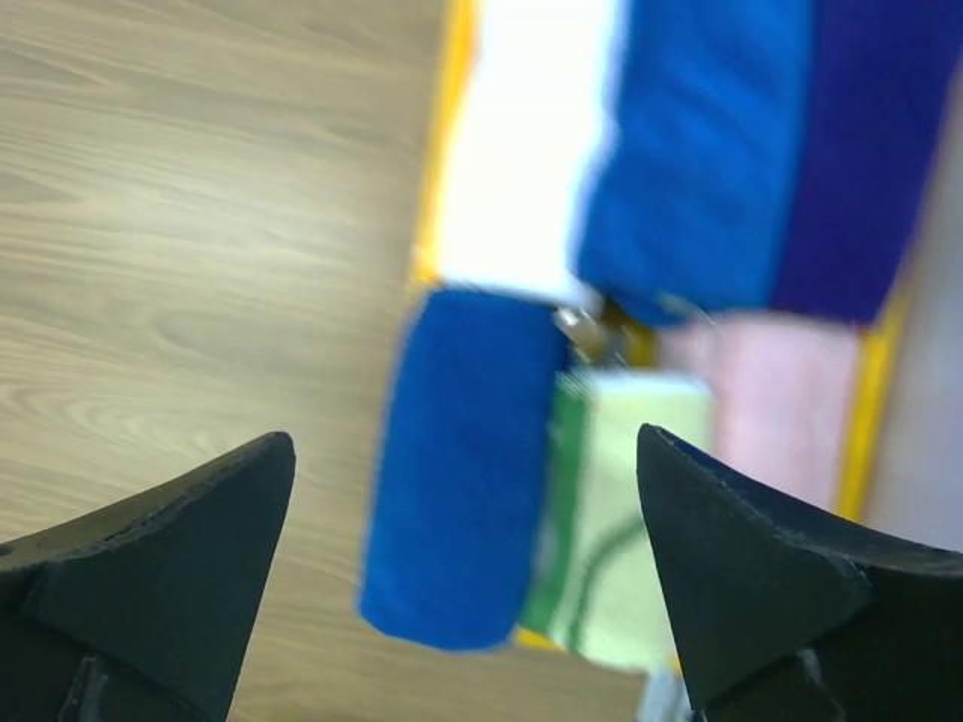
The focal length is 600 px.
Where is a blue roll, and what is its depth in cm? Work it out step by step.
Pixel: (467, 467)
Edge pixels: (433, 646), (490, 294)
Span in pixels = sqrt((490 - 433)**2 + (646 - 294)**2) = 357 px
Physical span ~ 16.3 cm
Depth = focal length * physical span / span in pixels = 600 * 16.3 / 357 = 27.4 cm
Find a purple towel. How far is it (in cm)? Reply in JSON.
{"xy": [858, 151], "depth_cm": 26.4}
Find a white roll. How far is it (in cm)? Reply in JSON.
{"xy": [527, 151], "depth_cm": 25.5}
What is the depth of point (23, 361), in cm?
38.5
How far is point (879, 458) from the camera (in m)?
0.30
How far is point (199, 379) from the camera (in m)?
0.38
